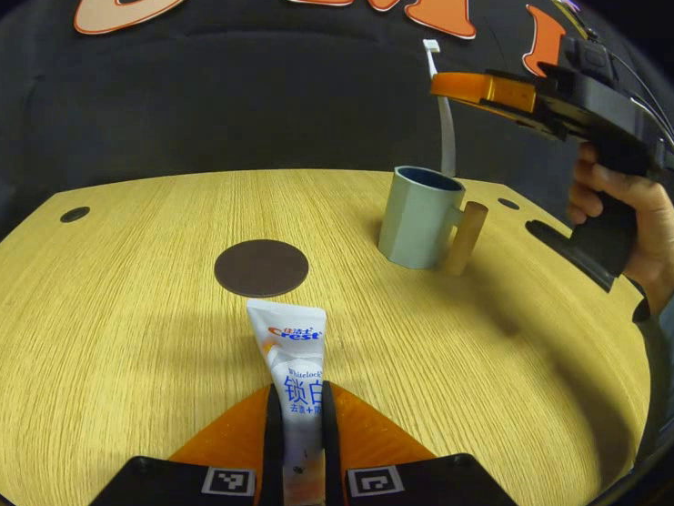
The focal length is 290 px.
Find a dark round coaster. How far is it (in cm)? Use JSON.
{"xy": [261, 267], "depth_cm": 30.1}
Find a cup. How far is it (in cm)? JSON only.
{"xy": [423, 207], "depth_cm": 27.0}
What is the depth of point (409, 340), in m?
0.228
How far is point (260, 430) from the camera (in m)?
0.102
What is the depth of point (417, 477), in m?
0.060
